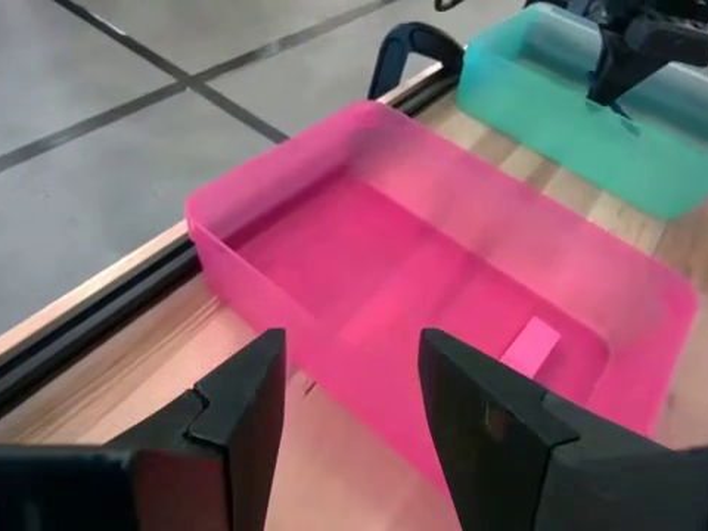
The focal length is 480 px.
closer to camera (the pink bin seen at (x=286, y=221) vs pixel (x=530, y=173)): pink bin seen at (x=286, y=221)
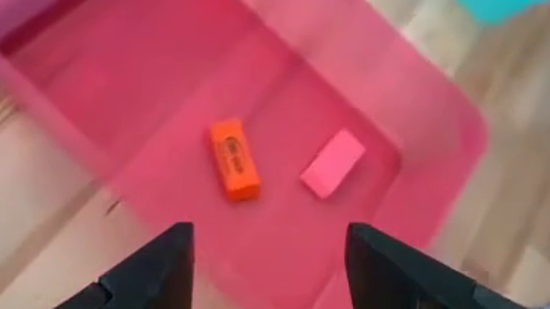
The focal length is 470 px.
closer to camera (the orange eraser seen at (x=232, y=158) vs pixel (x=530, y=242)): orange eraser seen at (x=232, y=158)
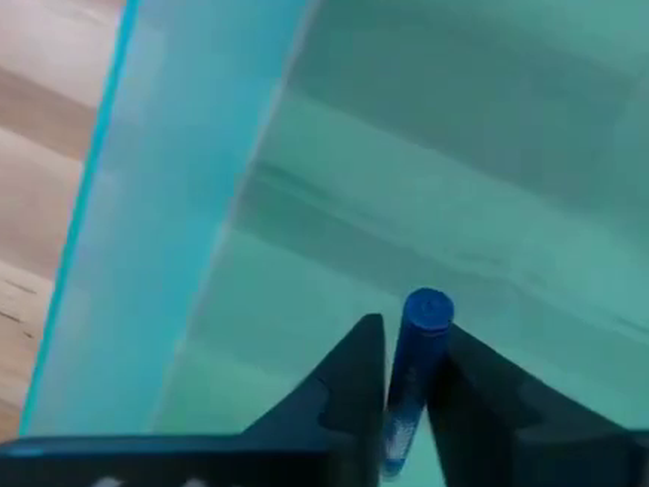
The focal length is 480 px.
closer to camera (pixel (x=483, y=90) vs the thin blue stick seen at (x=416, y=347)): thin blue stick seen at (x=416, y=347)
